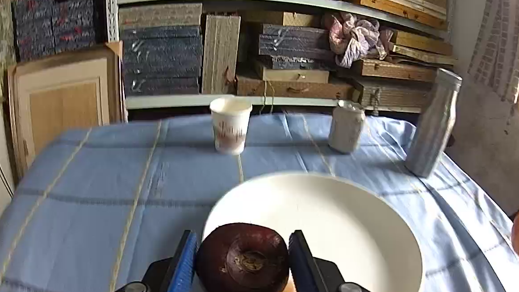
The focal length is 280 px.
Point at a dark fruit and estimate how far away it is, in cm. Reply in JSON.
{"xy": [242, 260], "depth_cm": 10.9}
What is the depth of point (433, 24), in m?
1.123
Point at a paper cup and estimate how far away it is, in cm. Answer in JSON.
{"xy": [229, 114], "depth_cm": 44.2}
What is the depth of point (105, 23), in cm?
103.9
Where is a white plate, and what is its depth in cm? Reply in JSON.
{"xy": [349, 227], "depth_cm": 34.4}
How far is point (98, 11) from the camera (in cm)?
102.8
